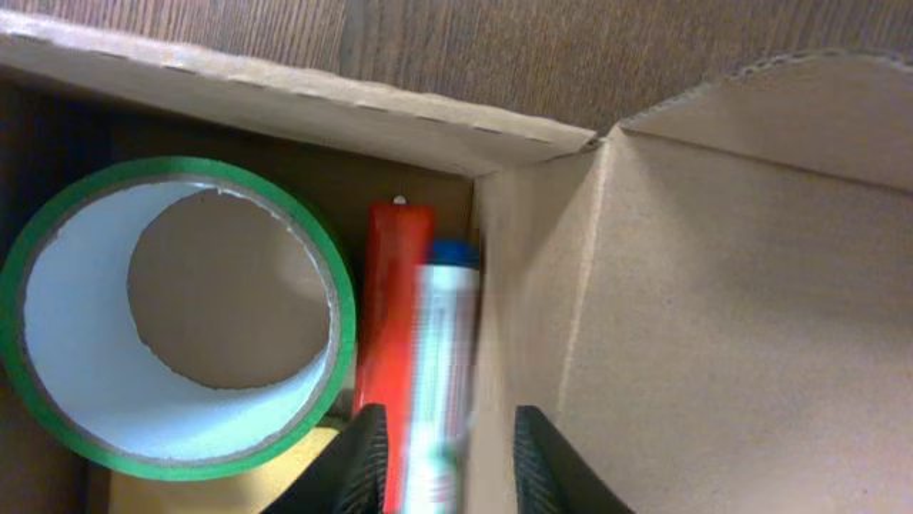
| axial distance tip to the red marker at column 388, row 329 | 5.4 cm |
| the blue cap at column 454, row 254 alignment move from the gripper axis | 0.0 cm right, then 0.7 cm up |
| sideways alignment to the red marker at column 388, row 329 | 2.1 cm left |
| viewer distance to the blue cap at column 454, row 254 | 15.6 cm |
